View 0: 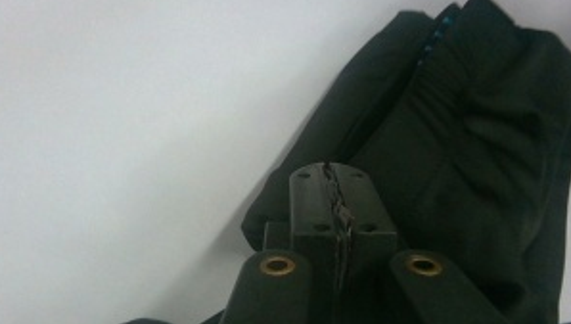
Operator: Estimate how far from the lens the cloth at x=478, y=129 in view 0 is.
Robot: 201 mm.
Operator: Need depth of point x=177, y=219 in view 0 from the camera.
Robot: 181 mm.
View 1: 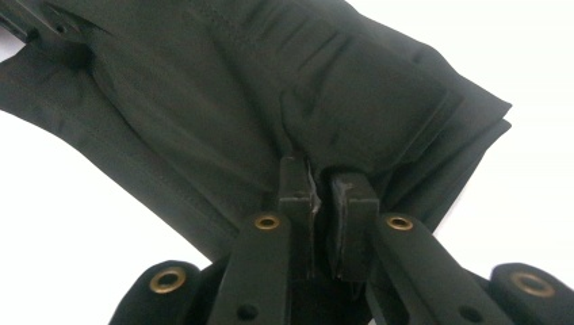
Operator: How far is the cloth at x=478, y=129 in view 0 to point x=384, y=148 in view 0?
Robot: 53 mm.
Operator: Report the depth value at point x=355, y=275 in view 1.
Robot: 82 mm.
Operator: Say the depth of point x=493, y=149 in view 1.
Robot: 111 mm.
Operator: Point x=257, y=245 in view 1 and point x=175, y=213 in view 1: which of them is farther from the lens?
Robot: Point x=175, y=213 in view 1.
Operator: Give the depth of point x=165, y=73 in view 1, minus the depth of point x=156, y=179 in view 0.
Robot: -62 mm.
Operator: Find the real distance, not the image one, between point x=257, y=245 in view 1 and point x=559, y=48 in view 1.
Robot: 184 mm.
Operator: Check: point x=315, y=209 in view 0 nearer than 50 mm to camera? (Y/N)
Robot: N.
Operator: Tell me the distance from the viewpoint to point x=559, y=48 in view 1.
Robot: 148 mm.
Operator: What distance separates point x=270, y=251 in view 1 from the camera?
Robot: 63 mm.
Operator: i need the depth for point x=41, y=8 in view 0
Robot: 240 mm.
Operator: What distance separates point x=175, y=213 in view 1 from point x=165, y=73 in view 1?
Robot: 61 mm.
